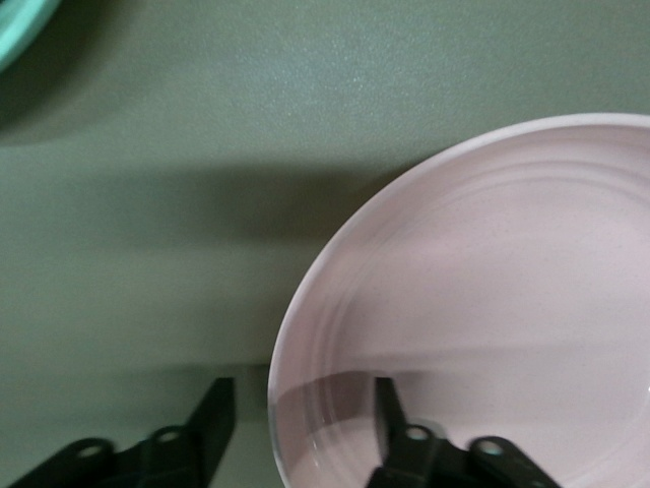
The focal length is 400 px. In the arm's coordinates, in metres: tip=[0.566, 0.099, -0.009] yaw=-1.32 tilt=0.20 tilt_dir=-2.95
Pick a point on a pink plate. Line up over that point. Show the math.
Pink plate: pixel (485, 284)
Going straight down, the gripper lands at: (303, 397)
Error right in the image ~ 0.070 m
Error up in the image ~ 0.049 m
Image right, in the arm's axes = (cos(yaw), sin(yaw)) = (cos(-1.32), sin(-1.32)) = (0.248, -0.969)
Image up, in the arm's axes = (-sin(yaw), cos(yaw)) = (0.969, 0.248)
Move = error right * image right + error up * image up = 0.070 * (0.248, -0.969) + 0.049 * (0.969, 0.248) = (0.065, -0.056) m
Target = tip + move = (0.566, 0.099) + (0.065, -0.056) = (0.631, 0.043) m
Distance to move = sqrt(0.065**2 + (-0.056)**2) = 0.086 m
Lined up already (within 0.02 m)? 0.086 >= 0.02, so no
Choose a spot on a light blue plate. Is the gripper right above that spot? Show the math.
Light blue plate: pixel (23, 17)
Going straight down, the gripper lands at: (303, 397)
Error right in the image ~ -0.063 m
Error up in the image ~ 0.135 m
Image right, in the arm's axes = (cos(yaw), sin(yaw)) = (cos(-1.32), sin(-1.32)) = (0.248, -0.969)
Image up, in the arm's axes = (-sin(yaw), cos(yaw)) = (0.969, 0.248)
Move = error right * image right + error up * image up = -0.063 * (0.248, -0.969) + 0.135 * (0.969, 0.248) = (0.115, 0.095) m
Target = tip + move = (0.566, 0.099) + (0.115, 0.095) = (0.681, 0.194) m
Distance to move = sqrt(0.115**2 + 0.095**2) = 0.149 m
Lined up (within 0.02 m)? 0.149 >= 0.02, so no
